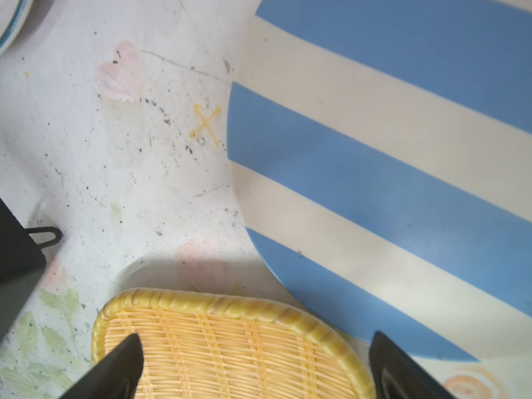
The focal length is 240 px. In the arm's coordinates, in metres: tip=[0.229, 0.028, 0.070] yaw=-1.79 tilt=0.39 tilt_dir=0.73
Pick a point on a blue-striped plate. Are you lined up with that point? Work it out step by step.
Blue-striped plate: pixel (441, 167)
Where the gripper would land: (283, 271)
Offset right in the picture ≈ 0.073 m
Offset up in the picture ≈ 0.061 m
Picture right, in the arm's axes = (cos(yaw), sin(yaw)) = (cos(-1.79), sin(-1.79)) = (-0.217, -0.976)
Picture up, in the arm's axes = (-sin(yaw), cos(yaw)) = (0.976, -0.217)
Move = offset right × picture right + offset up × picture up = 0.073 × (-0.217, -0.976) + 0.061 × (0.976, -0.217) = (0.044, -0.084) m
Goal = tip + move = (0.229, 0.028) + (0.044, -0.084) = (0.273, -0.056) m
Length of the move = √(0.044² + (-0.084)²) = 0.095 m
Lined up (within 0.02 m)? 0.095 ≥ 0.02, so no
